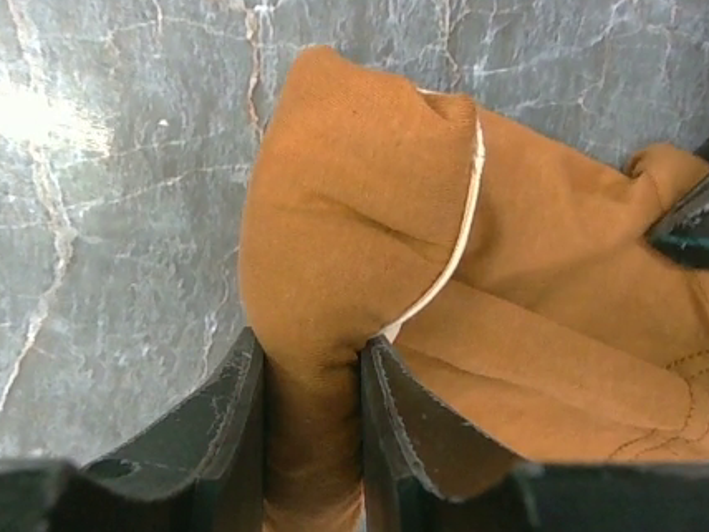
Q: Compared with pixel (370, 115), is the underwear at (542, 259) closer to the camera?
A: No.
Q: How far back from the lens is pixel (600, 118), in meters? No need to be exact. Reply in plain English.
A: Along the camera's viewing axis, pixel (600, 118) is 0.16 m out.
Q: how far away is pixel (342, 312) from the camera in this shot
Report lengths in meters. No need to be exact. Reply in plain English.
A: Pixel (342, 312) lies at roughly 0.12 m from the camera.
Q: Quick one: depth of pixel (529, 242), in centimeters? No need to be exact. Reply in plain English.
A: In camera coordinates, pixel (529, 242) has a depth of 16 cm.
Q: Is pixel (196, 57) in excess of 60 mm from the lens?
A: Yes.
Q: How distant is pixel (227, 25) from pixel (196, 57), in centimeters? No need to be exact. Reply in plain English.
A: The Euclidean distance from pixel (196, 57) to pixel (227, 25) measures 1 cm.
